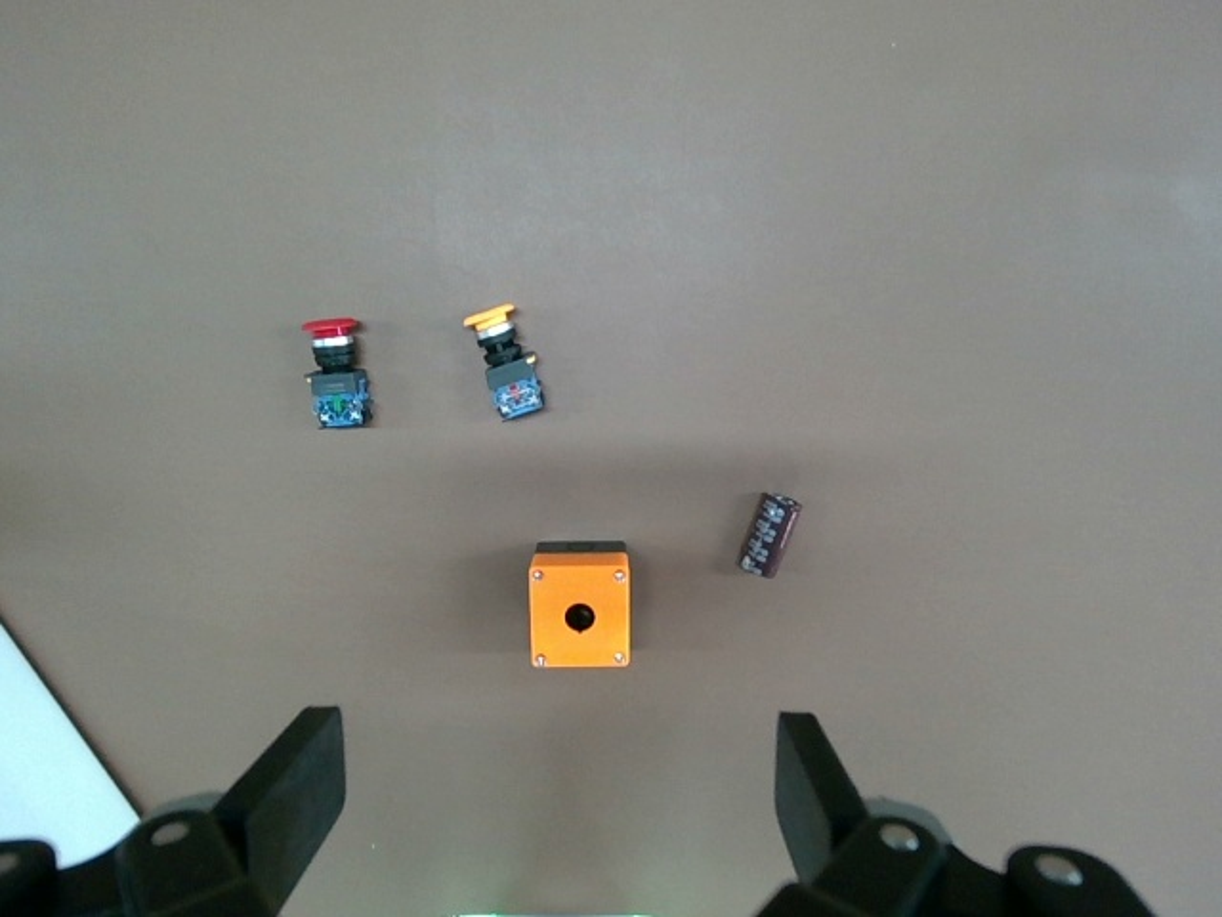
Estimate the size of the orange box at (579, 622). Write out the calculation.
True size ≈ 9.0 cm
Edge pixels: (578, 544), (581, 666)
Size in the image = √((581 − 578)² + (666 − 544)²) = 122 px
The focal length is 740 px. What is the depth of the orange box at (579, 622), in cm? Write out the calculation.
Distance from the camera = focal length × true size / size in the image = 740 × 9.0 / 122 = 54.6 cm
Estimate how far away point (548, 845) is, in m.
0.644
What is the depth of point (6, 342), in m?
0.549
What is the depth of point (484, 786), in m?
0.631
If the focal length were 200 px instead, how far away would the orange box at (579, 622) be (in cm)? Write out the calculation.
Distance from the camera = focal length × true size / size in the image = 200 × 9.0 / 122 = 14.8 cm
